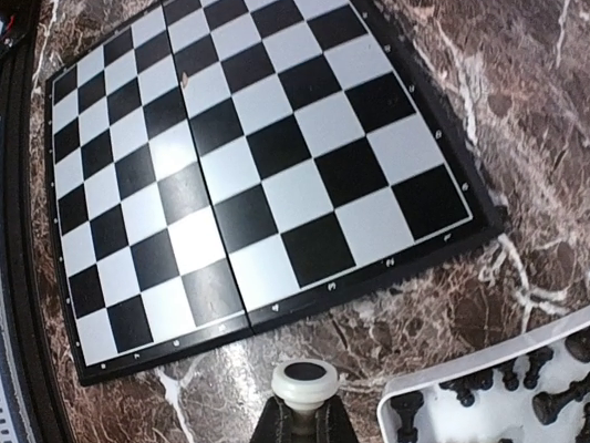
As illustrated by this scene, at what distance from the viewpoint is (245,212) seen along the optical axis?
209 mm

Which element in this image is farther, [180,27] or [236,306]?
[180,27]

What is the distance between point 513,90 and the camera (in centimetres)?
19.8

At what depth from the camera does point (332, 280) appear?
0.189 meters

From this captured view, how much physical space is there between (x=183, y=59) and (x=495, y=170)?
0.715 feet

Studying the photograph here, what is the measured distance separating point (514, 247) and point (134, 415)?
261 millimetres

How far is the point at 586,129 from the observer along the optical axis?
180 mm

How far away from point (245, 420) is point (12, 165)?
32.5cm

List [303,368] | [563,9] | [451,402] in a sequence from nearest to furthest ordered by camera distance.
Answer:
[303,368] → [451,402] → [563,9]

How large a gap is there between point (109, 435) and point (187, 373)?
9.2 cm

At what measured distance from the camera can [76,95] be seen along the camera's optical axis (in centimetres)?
27.3

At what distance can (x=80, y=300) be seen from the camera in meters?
0.230

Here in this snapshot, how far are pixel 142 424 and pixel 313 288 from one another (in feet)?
0.511

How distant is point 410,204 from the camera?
0.611 feet

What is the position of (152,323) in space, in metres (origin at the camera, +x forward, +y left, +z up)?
(0.211, 0.086, -0.061)

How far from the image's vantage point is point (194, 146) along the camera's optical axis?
0.743ft

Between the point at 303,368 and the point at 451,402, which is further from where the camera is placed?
the point at 451,402

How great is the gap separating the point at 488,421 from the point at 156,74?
306mm

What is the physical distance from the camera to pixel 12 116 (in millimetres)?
325

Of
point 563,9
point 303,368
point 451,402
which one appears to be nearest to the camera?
point 303,368

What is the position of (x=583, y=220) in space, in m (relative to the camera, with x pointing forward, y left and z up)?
(0.173, -0.164, 0.000)

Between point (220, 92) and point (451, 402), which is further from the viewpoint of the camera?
point (220, 92)

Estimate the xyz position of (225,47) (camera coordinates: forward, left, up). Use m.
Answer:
(0.237, 0.048, 0.119)
